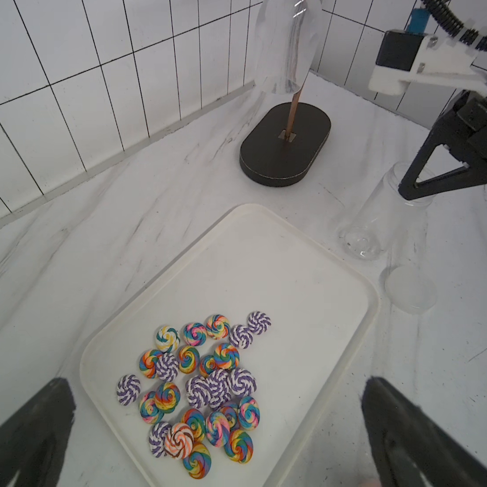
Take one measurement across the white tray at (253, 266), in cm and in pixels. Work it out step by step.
Real span ≈ 22.6 cm
Edge pixels: (136, 296), (317, 421)
Span in the image = √((317 − 136)² + (421 − 296)²) = 220 px
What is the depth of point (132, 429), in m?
0.285
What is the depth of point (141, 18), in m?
0.440
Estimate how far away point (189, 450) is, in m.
0.263
